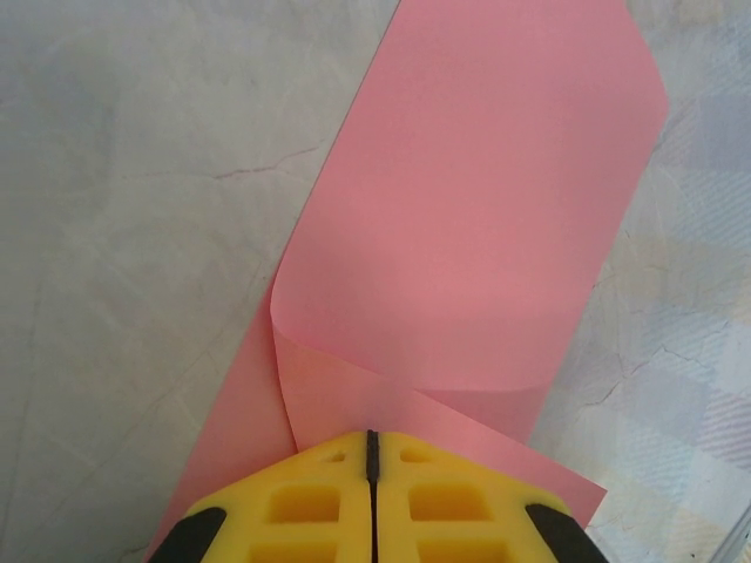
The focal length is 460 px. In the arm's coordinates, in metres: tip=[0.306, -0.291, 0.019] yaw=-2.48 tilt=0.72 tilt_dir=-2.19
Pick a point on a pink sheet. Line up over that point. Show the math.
Pink sheet: pixel (450, 243)
Where the gripper would land: (366, 452)
Gap right in the image ~ 0.021 m
Gap up in the image ~ 0.041 m
Image right, in the arm's axes = (cos(yaw), sin(yaw)) = (cos(-2.48), sin(-2.48)) = (-0.789, -0.614)
Image up, in the arm's axes = (-sin(yaw), cos(yaw)) = (0.614, -0.789)
Move = gap right * image right + gap up * image up = 0.021 * (-0.789, -0.614) + 0.041 * (0.614, -0.789) = (0.009, -0.045) m
Target = tip + move = (0.306, -0.291) + (0.009, -0.045) = (0.315, -0.336) m
Length of the move = sqrt(0.009**2 + (-0.045)**2) = 0.046 m
Lined up to begin with (within 0.02 m)? 0.046 >= 0.02, so no
